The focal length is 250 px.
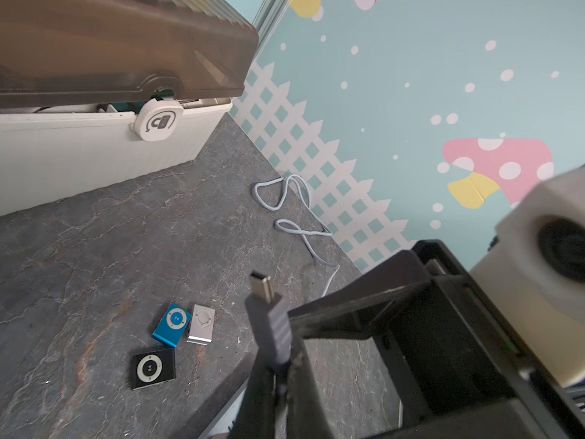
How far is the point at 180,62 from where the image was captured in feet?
0.84

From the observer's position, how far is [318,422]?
0.06m

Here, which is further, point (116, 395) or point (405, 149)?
point (405, 149)

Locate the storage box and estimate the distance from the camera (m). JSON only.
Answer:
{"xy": [50, 159], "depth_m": 0.217}

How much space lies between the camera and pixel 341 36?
0.54 meters

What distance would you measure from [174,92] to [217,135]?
0.31m

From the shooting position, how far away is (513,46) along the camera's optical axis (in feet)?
1.43

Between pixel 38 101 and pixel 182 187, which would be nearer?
pixel 38 101

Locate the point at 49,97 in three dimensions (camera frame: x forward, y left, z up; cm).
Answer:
(17.9, 18.4, 8.6)

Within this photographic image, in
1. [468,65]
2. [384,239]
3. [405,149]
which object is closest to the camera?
[468,65]

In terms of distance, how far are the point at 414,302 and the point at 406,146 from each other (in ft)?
1.61

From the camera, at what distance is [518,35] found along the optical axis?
430 mm

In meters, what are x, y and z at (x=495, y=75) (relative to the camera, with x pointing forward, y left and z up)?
(0.460, -0.355, 0.237)

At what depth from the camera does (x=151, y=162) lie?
0.35 metres

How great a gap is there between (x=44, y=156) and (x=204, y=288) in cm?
21.9

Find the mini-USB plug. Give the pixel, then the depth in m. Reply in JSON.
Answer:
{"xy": [268, 308], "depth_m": 0.068}

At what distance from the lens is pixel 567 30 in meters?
0.41

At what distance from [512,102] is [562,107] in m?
0.07

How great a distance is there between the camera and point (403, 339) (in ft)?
0.50
